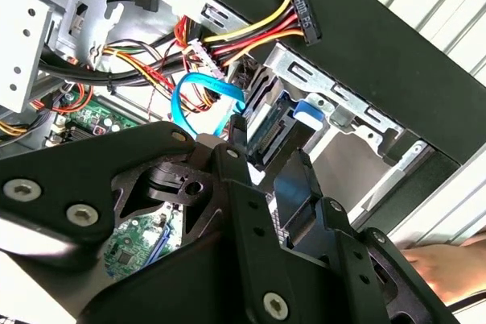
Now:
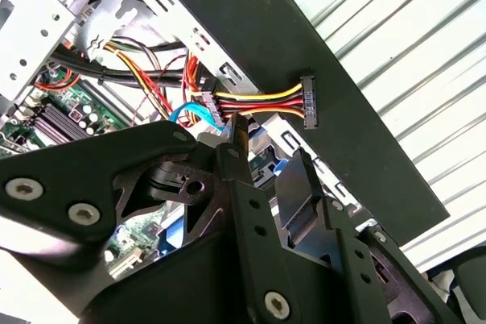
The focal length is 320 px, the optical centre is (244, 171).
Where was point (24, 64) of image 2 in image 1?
[19, 71]
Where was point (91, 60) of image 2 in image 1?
[95, 68]
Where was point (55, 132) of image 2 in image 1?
hidden
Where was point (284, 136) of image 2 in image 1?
[292, 69]
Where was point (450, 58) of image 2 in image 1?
out of view
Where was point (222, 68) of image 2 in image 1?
[204, 12]
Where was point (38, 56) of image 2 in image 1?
[28, 58]
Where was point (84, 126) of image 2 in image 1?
hidden
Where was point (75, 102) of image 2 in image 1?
[96, 119]
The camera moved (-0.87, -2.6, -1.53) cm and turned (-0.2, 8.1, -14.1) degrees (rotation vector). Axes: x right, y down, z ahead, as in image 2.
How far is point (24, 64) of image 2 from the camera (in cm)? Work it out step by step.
In image 1: (19, 71)
Lens distortion: small
With the camera's turn undone = (19, 71) rotated by (0.2, -8.1, 14.1) degrees = (-20, -6)
Shift in y = -6 - 64 = -70 px
Pixels from centre = -6 - 171 = -177 px
Depth = (focal length * move down - pixels from centre * move ahead) / shift = (320 * (-2.6) - (-177) * (-1.53)) / (-70) = (-832 - 270.81) / (-70) = -1102.81 / (-70) = 15.8 cm
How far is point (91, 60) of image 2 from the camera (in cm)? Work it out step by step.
In image 1: (95, 68)
Lens distortion: small
With the camera's turn undone = (95, 68) rotated by (0.2, -8.1, 14.1) degrees = (69, 17)
Shift in y = 17 - 60 = -43 px
Pixels from centre = 17 - 171 = -154 px
Depth = (focal length * move down - pixels from centre * move ahead) / shift = (320 * (-2.6) - (-154) * (-1.53)) / (-43) = (-832 - 235.62) / (-43) = -1067.62 / (-43) = 24.8 cm
